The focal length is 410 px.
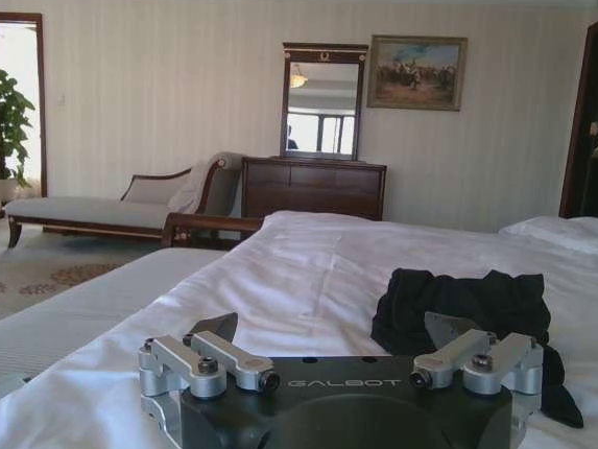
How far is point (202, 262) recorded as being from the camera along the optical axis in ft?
5.145

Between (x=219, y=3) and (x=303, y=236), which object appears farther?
(x=219, y=3)

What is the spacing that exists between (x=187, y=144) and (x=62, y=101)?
1286 millimetres

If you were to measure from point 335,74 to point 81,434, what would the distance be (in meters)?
3.532

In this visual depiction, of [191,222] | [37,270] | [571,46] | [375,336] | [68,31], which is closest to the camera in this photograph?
[375,336]

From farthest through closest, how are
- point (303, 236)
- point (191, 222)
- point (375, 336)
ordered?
point (191, 222), point (303, 236), point (375, 336)

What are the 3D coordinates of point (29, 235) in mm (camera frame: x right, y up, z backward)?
(-2537, -104, -3909)

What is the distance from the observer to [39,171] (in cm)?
411.1

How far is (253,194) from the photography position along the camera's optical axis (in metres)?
3.310

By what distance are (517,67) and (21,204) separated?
421.8cm

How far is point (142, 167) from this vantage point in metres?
3.904

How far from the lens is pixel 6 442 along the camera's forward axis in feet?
1.085

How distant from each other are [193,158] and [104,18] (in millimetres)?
1487

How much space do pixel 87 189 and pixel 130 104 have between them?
0.929m

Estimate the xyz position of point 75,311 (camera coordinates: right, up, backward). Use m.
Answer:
(-0.557, -0.218, -1.033)

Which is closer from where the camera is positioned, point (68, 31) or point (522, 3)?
point (522, 3)

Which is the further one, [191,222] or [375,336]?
[191,222]

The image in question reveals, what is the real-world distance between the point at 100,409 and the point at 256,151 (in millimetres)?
3477

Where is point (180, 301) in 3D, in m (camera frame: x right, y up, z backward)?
(-0.190, -0.123, -0.660)

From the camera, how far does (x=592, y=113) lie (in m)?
3.177

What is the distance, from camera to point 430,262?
1.023m

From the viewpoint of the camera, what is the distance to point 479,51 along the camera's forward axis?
3381 mm

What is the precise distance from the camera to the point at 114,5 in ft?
12.234
